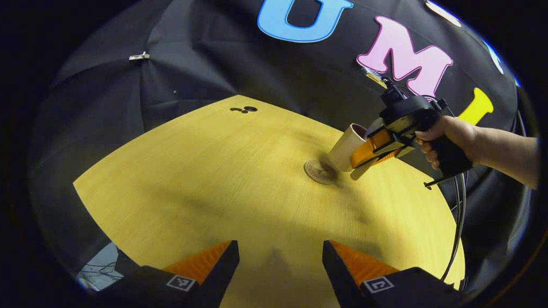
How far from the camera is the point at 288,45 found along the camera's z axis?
51.5 cm

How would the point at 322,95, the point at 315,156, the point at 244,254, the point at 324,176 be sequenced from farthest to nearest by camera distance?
1. the point at 322,95
2. the point at 315,156
3. the point at 324,176
4. the point at 244,254

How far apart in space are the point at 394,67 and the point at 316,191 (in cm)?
56.6

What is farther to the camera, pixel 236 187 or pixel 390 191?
pixel 390 191

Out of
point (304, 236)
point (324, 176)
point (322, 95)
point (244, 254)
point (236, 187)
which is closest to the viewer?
point (244, 254)

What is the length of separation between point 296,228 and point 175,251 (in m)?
0.197

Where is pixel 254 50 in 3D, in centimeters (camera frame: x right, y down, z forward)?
(-8.5, -47.2, 56.5)

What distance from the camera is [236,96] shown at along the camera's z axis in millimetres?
747

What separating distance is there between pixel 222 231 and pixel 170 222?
85 mm

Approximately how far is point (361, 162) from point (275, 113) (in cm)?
45.5

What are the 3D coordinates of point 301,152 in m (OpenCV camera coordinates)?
(0.077, -0.006, 0.468)

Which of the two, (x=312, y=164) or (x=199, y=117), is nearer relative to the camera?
(x=312, y=164)

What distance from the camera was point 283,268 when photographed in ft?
0.617

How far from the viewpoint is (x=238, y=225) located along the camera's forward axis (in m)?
0.237

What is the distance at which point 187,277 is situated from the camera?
0.228 ft

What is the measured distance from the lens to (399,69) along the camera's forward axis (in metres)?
0.414

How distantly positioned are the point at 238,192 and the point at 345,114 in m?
0.552

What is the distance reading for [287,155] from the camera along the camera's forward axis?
0.436m

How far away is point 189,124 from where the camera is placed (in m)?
0.447

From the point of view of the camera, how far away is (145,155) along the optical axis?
0.301 meters

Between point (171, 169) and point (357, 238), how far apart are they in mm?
392

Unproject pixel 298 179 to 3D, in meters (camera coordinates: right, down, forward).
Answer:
(0.054, 0.064, 0.367)

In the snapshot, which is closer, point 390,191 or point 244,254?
point 244,254
